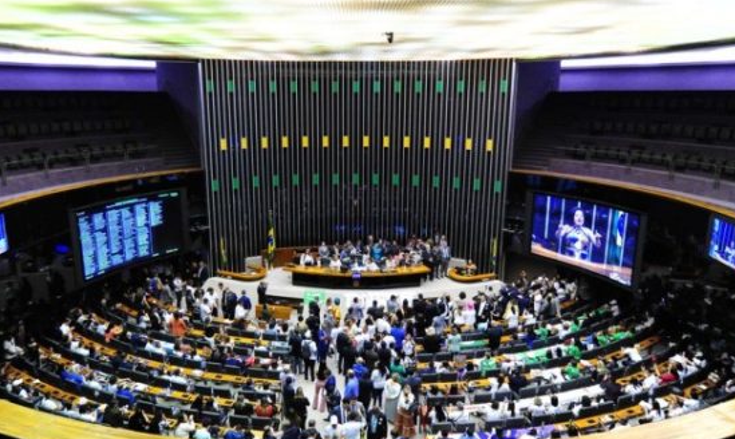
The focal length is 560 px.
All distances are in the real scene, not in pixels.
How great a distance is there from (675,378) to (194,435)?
8.28 m

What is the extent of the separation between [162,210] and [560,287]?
12.1 m

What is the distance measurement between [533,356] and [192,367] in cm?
681

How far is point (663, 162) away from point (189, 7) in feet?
45.5

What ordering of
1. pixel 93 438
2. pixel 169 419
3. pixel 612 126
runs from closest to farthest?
pixel 93 438 < pixel 169 419 < pixel 612 126

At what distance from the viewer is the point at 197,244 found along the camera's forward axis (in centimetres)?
1887

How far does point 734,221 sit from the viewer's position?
36.6 ft

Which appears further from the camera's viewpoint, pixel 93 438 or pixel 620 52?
pixel 620 52

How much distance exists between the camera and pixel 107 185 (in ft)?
49.0

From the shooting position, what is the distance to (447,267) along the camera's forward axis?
64.7ft

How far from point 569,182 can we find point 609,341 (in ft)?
19.6

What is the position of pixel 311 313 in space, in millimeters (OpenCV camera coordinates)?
(-1446, 2415, 14125)

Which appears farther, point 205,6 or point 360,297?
point 360,297

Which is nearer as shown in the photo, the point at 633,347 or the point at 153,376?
the point at 153,376

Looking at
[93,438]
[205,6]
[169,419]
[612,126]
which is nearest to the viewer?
[93,438]

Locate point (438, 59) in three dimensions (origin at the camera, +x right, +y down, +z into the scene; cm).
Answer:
(228, -518, 1836)

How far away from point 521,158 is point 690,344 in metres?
8.86

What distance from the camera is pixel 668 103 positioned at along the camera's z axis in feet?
58.6

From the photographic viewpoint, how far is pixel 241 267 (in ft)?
65.2

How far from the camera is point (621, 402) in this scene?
9.46 m

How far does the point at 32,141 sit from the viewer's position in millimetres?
15499

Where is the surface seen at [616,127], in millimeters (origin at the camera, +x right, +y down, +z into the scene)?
(8006, -2944, 18502)

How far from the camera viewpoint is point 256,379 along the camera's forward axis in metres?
10.4
